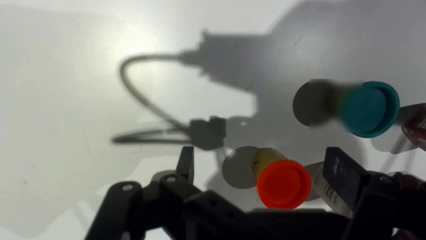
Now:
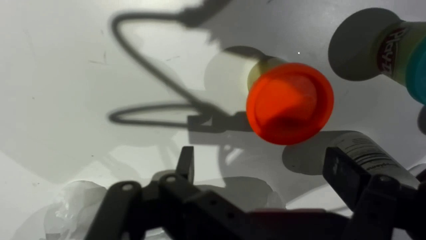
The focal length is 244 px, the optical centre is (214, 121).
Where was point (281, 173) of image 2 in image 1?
hidden
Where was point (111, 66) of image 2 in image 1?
[147, 152]
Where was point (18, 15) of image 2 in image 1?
[81, 133]
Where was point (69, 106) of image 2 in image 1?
hidden
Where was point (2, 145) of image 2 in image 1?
[66, 230]
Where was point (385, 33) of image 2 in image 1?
[327, 92]
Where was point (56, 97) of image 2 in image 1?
[108, 183]
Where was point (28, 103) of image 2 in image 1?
[88, 192]
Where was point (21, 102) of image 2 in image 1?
[82, 193]
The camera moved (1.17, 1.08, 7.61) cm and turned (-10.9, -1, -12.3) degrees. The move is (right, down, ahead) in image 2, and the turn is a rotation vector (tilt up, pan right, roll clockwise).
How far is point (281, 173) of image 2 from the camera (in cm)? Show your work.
Same point in image 1: hidden, so can't triangulate
Estimated depth ≈ 23.7 cm
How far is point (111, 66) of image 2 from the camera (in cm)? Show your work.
Same point in image 1: (147, 152)
Lens distortion: small
With the camera's turn undone = (147, 152) rotated by (10.9, 1, 12.3) degrees = (151, 91)
Shift in x = 151 - 111 = 40 px
Pixels from centre = 151 - 214 = -63 px
Depth = (focal length × move right - pixels from centre × move ahead) / shift = (244 × 1.17 - (-63) × 7.61) / 40 = (285.48 - (-479.43)) / 40 = 764.91 / 40 = 19.1 cm
